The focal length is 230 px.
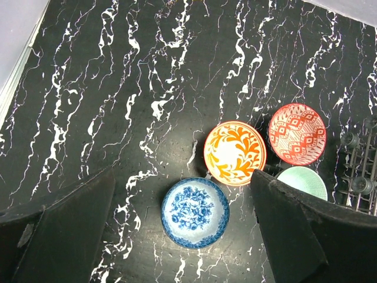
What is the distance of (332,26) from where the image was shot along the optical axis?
0.533 metres

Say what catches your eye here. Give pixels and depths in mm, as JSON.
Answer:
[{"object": "orange-red bowl", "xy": [234, 152], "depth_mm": 449}]

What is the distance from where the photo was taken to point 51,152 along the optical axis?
415 millimetres

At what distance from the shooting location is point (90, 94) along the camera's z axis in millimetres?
436

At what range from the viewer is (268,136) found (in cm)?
42.2

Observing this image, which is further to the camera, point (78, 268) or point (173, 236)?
point (173, 236)

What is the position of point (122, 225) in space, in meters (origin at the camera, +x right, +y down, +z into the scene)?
(-0.113, 0.150, 0.419)

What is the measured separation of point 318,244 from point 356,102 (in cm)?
58.2

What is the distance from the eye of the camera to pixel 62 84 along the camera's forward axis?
1.410 feet

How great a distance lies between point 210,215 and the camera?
0.425 m

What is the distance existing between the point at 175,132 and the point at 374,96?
18.66 inches

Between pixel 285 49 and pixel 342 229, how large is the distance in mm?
536

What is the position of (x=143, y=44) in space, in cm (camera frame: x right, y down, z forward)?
(-8.3, -19.9, 46.1)

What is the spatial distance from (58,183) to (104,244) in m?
0.137

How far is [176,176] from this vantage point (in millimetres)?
443

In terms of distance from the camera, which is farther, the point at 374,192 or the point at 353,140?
the point at 374,192

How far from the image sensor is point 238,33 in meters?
0.496

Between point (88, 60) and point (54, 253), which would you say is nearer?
point (54, 253)
